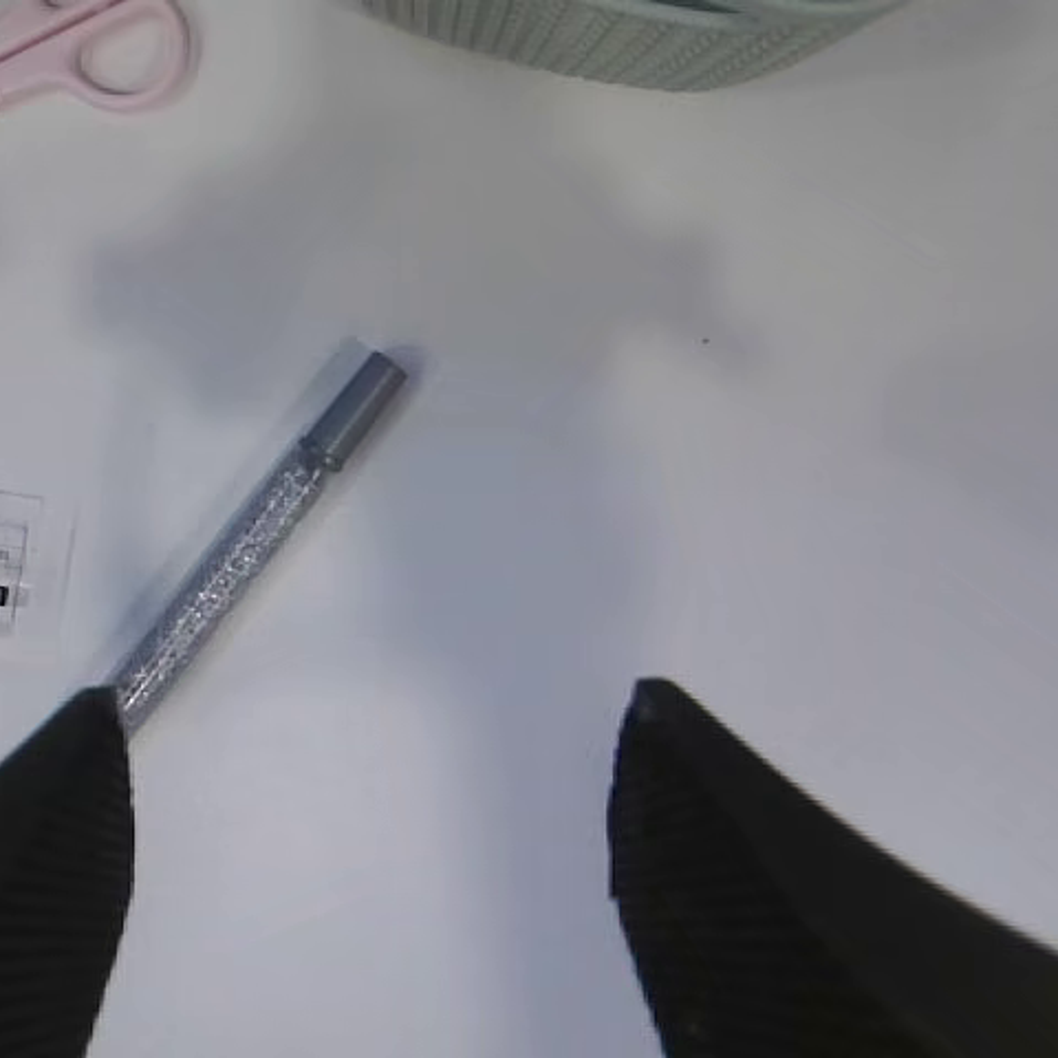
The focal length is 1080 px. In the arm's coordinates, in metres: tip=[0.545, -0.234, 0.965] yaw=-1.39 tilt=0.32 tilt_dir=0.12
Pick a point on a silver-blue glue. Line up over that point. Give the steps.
Silver-blue glue: at (254, 532)
Spot straight below the gripper: (343, 517)
Error right in the image ≈ -0.024 m
Error up in the image ≈ -0.003 m
Image right, in the arm's axes = (cos(yaw), sin(yaw)) = (cos(-1.39), sin(-1.39)) = (0.180, -0.984)
Image up, in the arm's axes = (-sin(yaw), cos(yaw)) = (0.984, 0.180)
Move = error right × image right + error up × image up = -0.024 × (0.180, -0.984) + (-0.003) × (0.984, 0.180) = (-0.007, 0.023) m
New position = tip + move = (0.545, -0.234) + (-0.007, 0.023) = (0.538, -0.211) m
Distance to move = √((-0.007)² + 0.023²) = 0.024 m
Lined up already (within 0.02 m)? 0.024 ≥ 0.02, so no
